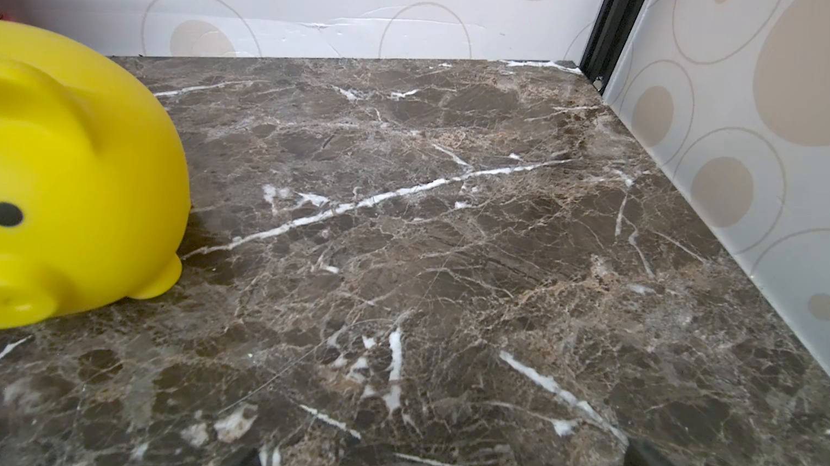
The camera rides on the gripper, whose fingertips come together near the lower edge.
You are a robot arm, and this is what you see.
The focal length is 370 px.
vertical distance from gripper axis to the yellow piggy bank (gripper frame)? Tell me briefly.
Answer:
5.4cm up in the wrist view.
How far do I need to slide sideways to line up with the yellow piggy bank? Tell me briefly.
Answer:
Best guess: 13.1cm left.
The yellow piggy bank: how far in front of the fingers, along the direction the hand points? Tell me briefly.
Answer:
Around 5.7cm forward.
